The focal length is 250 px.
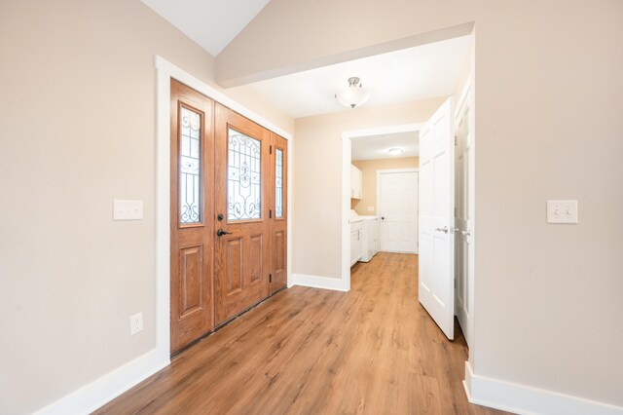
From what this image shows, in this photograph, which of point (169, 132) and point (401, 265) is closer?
point (169, 132)

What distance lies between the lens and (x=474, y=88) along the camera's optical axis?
1517 millimetres

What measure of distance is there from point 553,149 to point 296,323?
2.36 meters

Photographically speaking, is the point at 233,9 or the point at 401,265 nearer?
the point at 233,9

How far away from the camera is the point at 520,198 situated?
143 cm

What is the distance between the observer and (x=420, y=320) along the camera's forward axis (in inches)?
101

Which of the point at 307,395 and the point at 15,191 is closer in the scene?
the point at 15,191

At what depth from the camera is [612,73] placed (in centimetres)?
130

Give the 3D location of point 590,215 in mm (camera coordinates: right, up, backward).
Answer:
(1468, -44, -1330)

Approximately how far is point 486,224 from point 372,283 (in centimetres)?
256

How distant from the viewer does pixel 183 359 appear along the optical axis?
6.22ft

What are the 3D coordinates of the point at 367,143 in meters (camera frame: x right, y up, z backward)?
(1.10, 1.25, -4.97)

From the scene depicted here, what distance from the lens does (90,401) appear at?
4.62 ft

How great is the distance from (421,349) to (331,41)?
2472 millimetres

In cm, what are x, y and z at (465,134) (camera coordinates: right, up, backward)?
(135, 63, -221)

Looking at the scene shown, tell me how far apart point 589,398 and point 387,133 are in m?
2.80

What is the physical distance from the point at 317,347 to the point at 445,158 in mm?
1976

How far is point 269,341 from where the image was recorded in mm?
2168

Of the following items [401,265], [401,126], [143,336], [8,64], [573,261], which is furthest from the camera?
[401,265]

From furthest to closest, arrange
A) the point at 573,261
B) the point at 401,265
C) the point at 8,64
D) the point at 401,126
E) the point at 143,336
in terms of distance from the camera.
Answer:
the point at 401,265
the point at 401,126
the point at 143,336
the point at 573,261
the point at 8,64

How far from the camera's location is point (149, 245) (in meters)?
1.74

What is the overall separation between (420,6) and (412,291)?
10.3ft

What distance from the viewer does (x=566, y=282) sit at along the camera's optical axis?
1358mm
